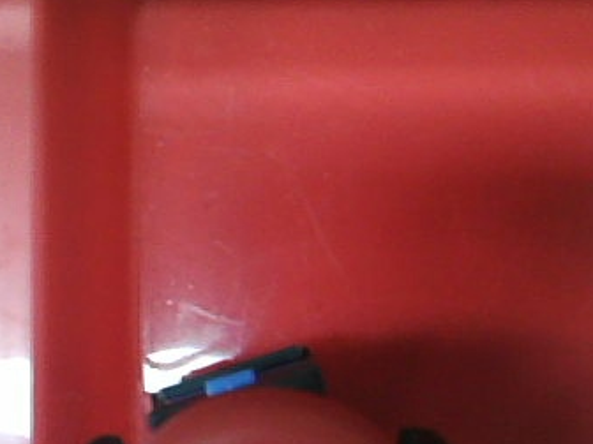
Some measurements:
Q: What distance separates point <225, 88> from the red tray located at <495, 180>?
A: 0.057 m
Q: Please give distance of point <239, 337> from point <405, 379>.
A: 0.034 m
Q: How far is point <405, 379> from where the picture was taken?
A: 0.173 m
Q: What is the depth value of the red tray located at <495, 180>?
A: 0.178 m
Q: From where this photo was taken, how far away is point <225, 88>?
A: 0.177 m
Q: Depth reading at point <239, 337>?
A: 0.172 m
